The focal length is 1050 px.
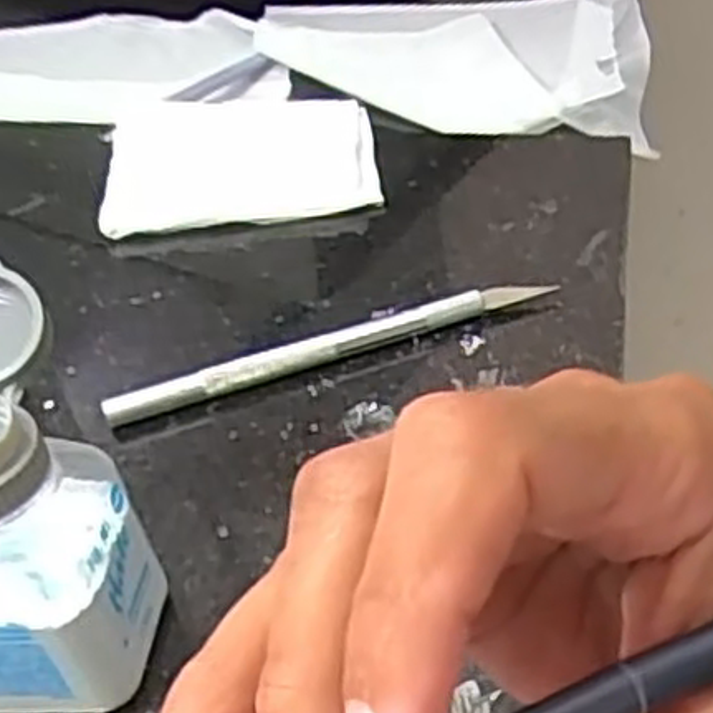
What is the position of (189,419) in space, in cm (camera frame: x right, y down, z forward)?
(-4.7, 2.0, 31.9)

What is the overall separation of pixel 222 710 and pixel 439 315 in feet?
0.67

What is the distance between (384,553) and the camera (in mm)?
128

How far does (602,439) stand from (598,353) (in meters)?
0.18

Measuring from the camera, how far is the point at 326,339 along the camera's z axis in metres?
0.32

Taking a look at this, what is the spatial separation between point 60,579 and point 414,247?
0.18m

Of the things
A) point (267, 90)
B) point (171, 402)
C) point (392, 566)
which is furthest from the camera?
point (267, 90)

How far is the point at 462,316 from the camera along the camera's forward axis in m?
0.33

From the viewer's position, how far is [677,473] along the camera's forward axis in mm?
142

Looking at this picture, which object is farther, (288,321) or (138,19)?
(138,19)

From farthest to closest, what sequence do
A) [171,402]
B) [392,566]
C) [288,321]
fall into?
1. [288,321]
2. [171,402]
3. [392,566]

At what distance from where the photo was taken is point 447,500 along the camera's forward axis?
0.409 feet

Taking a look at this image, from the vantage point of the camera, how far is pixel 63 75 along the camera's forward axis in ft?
1.79

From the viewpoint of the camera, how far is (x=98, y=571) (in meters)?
0.23

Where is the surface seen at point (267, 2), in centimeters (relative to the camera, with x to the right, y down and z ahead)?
(-4.1, -17.6, 58.8)

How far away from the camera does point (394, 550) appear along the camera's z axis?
4.97 inches

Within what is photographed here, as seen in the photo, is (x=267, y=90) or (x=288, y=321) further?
(x=267, y=90)

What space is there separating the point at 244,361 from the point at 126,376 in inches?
1.56

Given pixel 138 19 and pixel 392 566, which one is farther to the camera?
pixel 138 19

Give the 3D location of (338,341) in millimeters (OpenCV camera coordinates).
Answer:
(-4, -3, 325)

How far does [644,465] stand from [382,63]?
41.1cm

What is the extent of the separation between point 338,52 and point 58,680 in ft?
1.21

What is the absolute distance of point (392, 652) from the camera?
121mm
